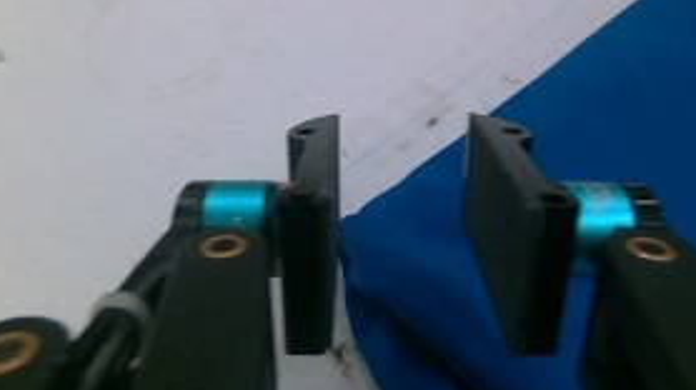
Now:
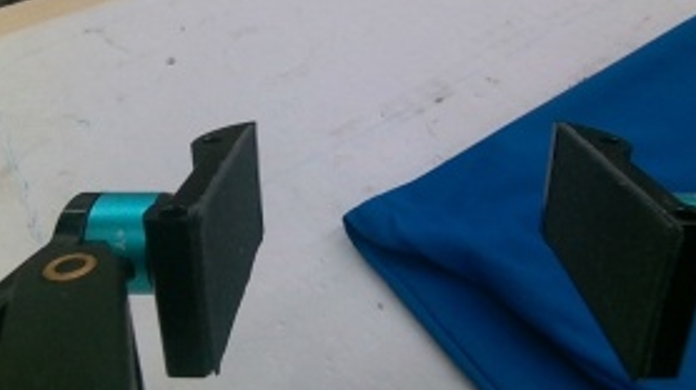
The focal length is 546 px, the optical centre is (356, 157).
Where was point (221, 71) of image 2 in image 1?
[79, 74]
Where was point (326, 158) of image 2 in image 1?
hidden
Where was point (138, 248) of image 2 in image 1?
on the gripper
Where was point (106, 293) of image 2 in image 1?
on the gripper
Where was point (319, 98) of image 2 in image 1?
[240, 125]
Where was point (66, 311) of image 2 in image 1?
on the gripper
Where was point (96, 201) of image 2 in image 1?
on the gripper
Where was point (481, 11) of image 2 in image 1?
out of view
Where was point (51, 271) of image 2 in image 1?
on the gripper
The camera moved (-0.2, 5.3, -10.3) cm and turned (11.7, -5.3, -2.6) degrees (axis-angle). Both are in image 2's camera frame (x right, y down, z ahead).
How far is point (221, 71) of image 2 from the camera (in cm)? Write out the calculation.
In image 1: (79, 74)
Lens distortion: small
Corrected for the turn = (79, 74) rotated by (-11.7, 5.3, 2.6) degrees = (144, 177)
Shift in y = 177 - 71 = 106 px
Pixels from centre = 177 - 157 = 20 px
Depth = (focal length × move down - pixels from centre × move ahead) / shift = (546 × 5.3 - 20 × (-10.3)) / 106 = (2893.8 - (-206)) / 106 = 3099.8 / 106 = 29.2 cm
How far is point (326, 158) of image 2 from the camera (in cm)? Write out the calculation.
In image 1: hidden, so can't triangulate
Depth by eye ≈ 24.4 cm
